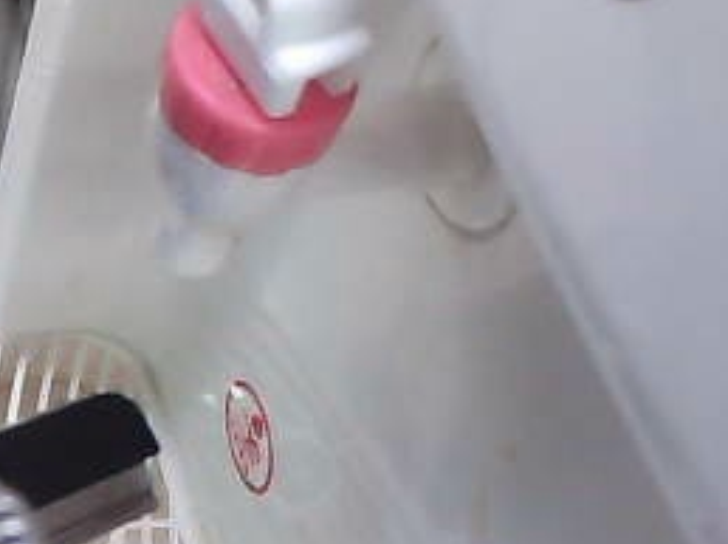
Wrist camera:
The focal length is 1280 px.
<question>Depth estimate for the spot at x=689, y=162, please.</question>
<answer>roughly 3.4 inches</answer>
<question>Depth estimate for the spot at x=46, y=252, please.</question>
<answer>roughly 10.6 inches</answer>
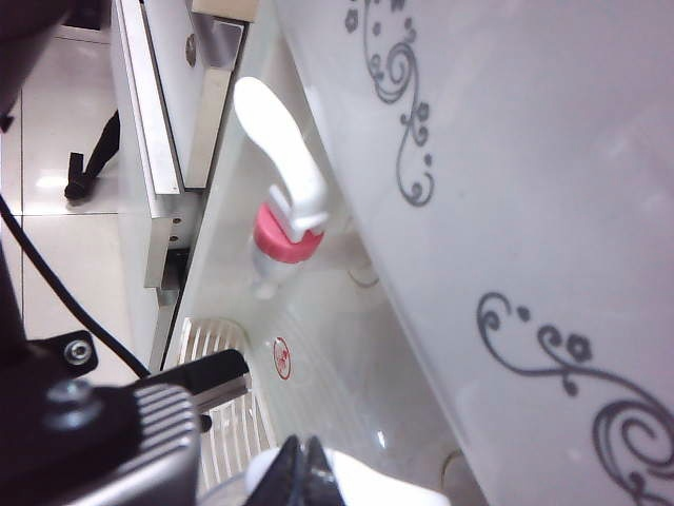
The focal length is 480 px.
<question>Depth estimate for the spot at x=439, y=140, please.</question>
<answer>roughly 3.6 inches</answer>
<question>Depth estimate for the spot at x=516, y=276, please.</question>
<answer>roughly 3.1 inches</answer>
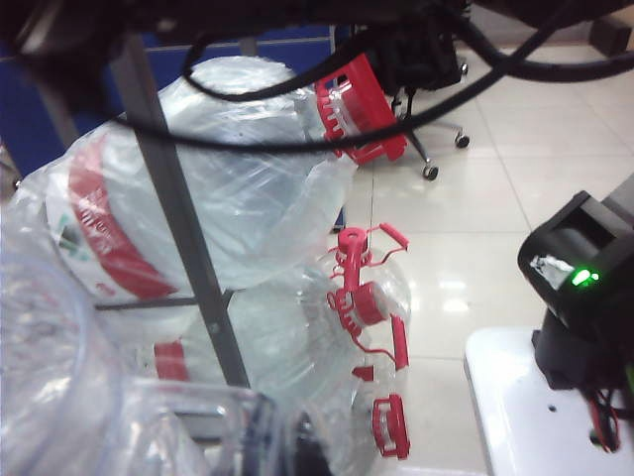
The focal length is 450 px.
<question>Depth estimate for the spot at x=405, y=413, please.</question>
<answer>roughly 44.7 inches</answer>
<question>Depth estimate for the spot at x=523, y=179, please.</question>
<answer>roughly 75.2 inches</answer>
